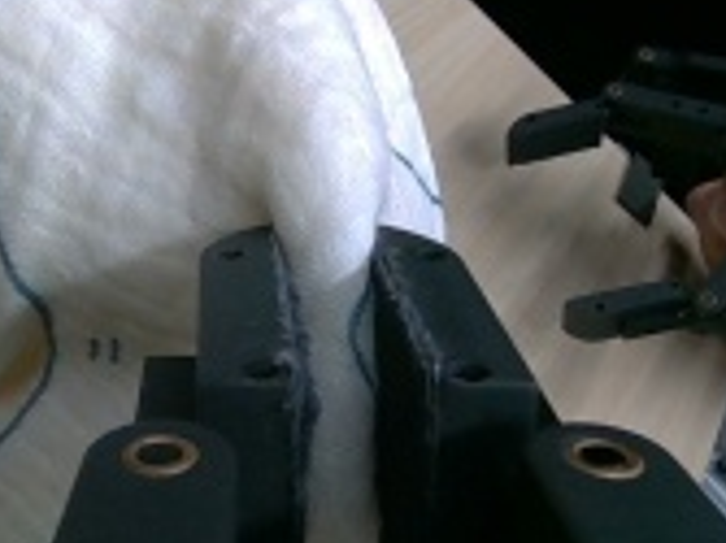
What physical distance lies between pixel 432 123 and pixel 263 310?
34.3 centimetres

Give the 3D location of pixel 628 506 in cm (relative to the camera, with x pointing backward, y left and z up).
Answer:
(-6.8, -1.8, -1.6)

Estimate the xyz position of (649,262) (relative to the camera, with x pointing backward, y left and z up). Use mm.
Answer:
(-463, -132, 4)

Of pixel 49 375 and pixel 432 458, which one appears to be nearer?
pixel 432 458

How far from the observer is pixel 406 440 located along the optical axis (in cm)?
8.6

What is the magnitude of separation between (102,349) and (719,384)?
1.223 feet

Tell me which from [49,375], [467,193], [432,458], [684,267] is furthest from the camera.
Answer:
[684,267]

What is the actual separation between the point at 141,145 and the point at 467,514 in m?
0.059

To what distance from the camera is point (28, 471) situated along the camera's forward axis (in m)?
0.132

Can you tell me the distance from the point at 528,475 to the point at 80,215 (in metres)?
0.068

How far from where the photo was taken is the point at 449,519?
8.2cm

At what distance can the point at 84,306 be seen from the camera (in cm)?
12.3

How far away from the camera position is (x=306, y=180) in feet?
0.320

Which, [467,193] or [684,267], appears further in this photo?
[684,267]

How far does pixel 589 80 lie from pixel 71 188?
1.686 ft

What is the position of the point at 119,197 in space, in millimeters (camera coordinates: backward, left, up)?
(-115, 30, 9)

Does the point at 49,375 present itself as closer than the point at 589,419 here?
Yes

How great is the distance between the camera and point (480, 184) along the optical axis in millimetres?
420

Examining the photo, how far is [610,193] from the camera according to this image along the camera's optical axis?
18.66 inches

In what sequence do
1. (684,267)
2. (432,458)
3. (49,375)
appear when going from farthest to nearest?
(684,267) → (49,375) → (432,458)

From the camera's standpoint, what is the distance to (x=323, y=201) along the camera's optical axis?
9.7 cm

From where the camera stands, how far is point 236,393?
0.078 metres

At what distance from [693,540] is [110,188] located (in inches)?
3.05
